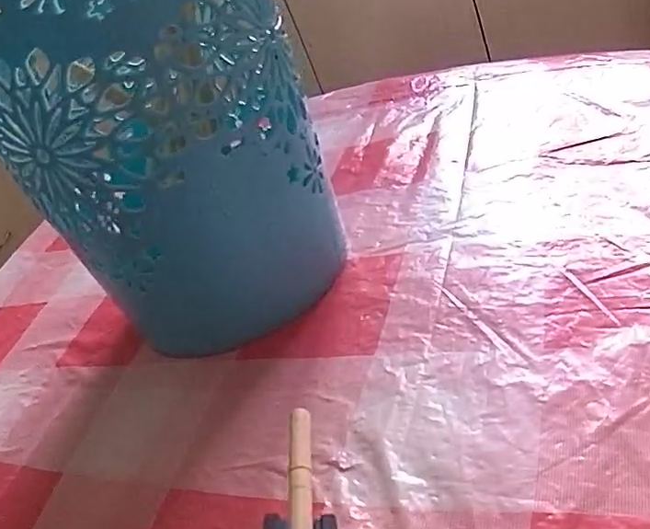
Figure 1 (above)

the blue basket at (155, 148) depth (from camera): 6.3 inches.
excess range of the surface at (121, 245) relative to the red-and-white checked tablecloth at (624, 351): 1.4 inches.
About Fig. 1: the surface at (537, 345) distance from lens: 6.3 inches.
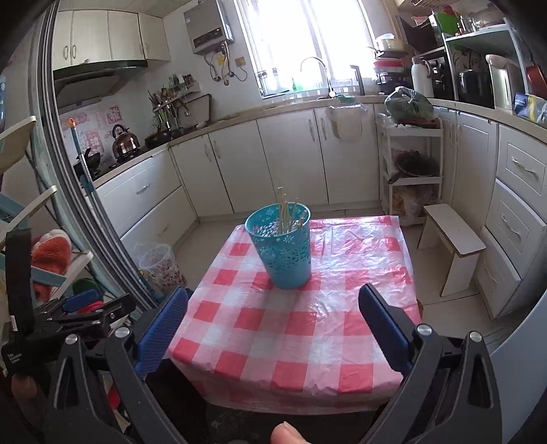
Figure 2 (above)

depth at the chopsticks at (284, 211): 18.0 inches.
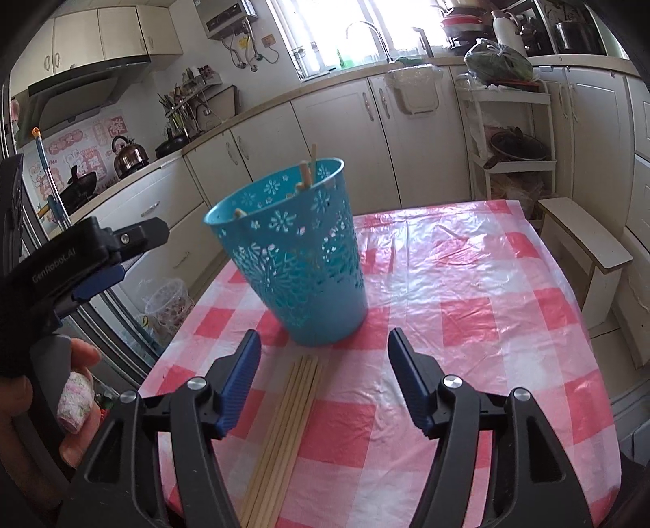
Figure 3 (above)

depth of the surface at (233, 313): 13.2 inches.
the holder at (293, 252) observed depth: 6.9 inches.
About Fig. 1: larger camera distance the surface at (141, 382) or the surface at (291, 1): The surface at (291, 1).
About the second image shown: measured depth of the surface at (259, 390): 11.1 inches.
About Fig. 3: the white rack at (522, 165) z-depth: 25.2 inches.
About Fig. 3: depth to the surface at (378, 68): 29.7 inches.
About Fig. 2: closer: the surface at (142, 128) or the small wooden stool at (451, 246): The small wooden stool at (451, 246).
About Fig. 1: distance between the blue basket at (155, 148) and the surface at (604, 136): 8.0 inches.
